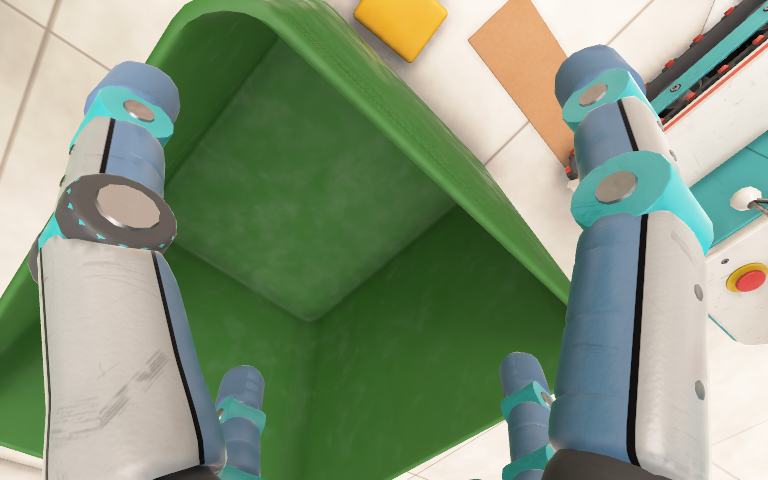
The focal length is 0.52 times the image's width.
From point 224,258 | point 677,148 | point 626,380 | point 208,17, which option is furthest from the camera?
point 224,258

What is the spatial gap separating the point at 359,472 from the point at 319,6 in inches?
21.61

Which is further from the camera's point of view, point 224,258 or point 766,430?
point 766,430

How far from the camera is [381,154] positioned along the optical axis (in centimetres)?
64.6

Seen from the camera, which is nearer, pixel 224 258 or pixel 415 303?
pixel 415 303

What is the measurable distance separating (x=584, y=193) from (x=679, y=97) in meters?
0.654

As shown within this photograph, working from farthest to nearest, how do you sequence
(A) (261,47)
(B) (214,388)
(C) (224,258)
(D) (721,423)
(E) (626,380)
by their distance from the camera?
(D) (721,423)
(C) (224,258)
(B) (214,388)
(A) (261,47)
(E) (626,380)

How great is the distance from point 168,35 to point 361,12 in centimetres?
37.0

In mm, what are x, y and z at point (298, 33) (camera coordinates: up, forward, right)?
(110, 217, -45)

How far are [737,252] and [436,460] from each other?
996mm

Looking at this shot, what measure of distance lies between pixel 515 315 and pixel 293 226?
1.338 feet

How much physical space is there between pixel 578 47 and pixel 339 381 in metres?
0.619

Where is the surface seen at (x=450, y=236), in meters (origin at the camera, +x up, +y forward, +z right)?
(0.006, 0.665, 0.108)

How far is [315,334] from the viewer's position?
0.814 m

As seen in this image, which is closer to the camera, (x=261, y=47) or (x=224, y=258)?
(x=261, y=47)

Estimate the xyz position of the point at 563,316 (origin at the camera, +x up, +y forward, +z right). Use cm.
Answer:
(-8.1, 43.3, 19.1)

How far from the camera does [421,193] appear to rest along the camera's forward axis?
688 millimetres

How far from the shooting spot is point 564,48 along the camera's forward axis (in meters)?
0.576

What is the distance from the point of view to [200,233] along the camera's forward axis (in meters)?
0.718

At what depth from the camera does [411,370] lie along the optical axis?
22.06 inches

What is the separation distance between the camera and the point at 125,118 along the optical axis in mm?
74

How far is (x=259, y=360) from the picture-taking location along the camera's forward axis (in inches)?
27.84

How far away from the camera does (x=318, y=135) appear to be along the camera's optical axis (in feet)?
2.051
